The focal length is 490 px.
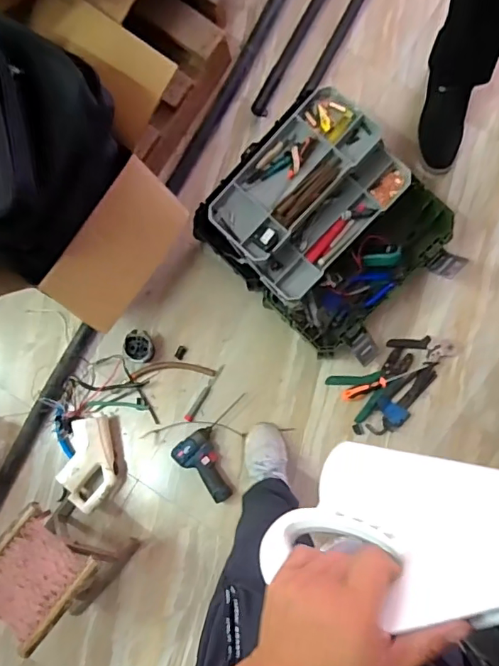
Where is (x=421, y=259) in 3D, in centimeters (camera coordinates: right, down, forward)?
(41.2, -15.5, 128.6)

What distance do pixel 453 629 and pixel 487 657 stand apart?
3.851ft

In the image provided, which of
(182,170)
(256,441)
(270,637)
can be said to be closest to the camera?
(270,637)

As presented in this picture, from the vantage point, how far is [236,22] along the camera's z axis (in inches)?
61.75

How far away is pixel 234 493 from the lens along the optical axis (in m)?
1.260

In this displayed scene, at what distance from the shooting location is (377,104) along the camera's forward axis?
1484 mm

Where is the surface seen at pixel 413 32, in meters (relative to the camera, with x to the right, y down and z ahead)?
(0.422, -0.742, 1.542)

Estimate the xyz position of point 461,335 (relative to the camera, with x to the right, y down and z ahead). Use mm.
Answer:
(540, 26, 1316)

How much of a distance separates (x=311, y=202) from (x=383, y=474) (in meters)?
0.963

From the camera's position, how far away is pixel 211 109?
1.504 m

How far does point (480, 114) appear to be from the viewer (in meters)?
1.465

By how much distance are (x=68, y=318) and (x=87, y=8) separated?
679 mm

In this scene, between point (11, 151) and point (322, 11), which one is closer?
point (11, 151)

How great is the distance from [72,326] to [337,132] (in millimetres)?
824

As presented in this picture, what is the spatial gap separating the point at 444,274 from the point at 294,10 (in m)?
0.818

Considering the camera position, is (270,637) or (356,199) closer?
(270,637)

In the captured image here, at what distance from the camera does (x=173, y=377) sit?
135.7 cm

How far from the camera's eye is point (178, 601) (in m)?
1.192

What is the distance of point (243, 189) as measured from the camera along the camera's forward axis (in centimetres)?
126.9

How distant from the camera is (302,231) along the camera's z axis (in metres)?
1.275

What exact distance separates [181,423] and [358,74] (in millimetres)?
1026

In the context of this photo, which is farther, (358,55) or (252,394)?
(358,55)

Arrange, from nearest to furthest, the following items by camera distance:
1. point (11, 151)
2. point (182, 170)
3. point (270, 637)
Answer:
1. point (270, 637)
2. point (11, 151)
3. point (182, 170)
